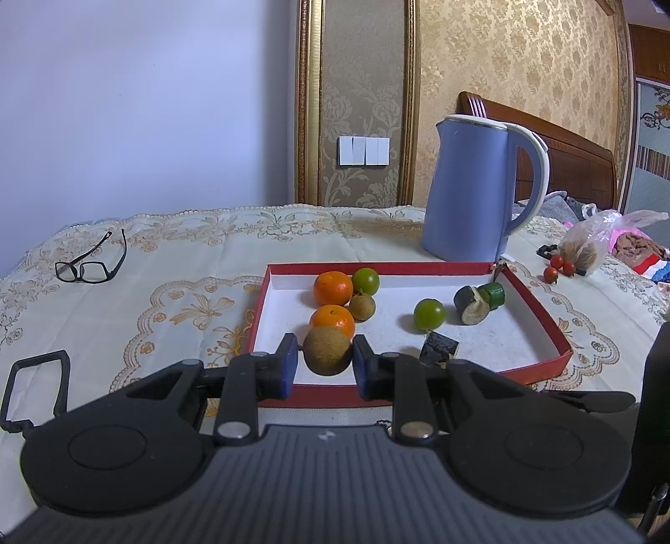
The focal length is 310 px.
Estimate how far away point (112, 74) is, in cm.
63.9
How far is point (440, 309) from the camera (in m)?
0.311
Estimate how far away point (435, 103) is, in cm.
97.4
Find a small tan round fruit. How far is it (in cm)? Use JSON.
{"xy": [326, 346], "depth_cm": 13.6}
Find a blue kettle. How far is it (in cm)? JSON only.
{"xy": [468, 225], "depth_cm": 43.9}
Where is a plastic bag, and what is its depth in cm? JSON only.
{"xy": [585, 244], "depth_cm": 40.0}
